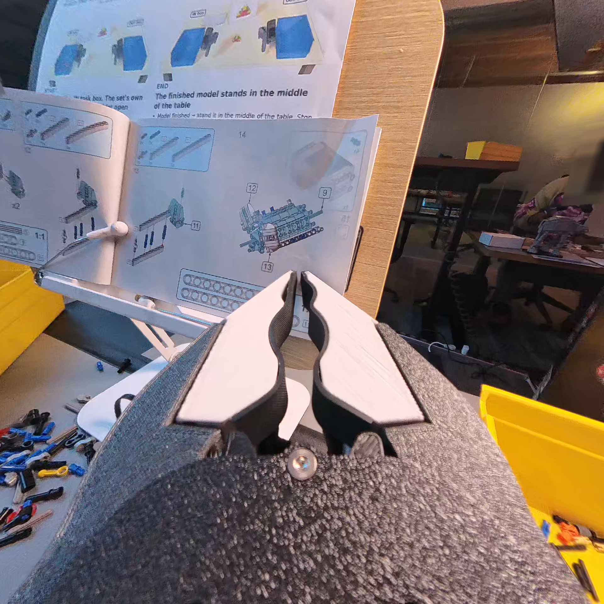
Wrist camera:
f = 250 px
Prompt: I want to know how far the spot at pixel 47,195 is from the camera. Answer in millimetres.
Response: The depth is 191 millimetres.

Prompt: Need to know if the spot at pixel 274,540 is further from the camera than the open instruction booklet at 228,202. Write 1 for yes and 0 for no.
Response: 0

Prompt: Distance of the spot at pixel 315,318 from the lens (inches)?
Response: 4.0 inches, roughly.

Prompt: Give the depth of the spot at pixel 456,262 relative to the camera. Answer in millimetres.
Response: Somewhere near 3494 millimetres.

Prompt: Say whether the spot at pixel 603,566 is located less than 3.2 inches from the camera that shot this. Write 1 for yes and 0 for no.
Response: 0

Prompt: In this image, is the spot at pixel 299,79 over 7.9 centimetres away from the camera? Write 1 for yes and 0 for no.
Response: 1

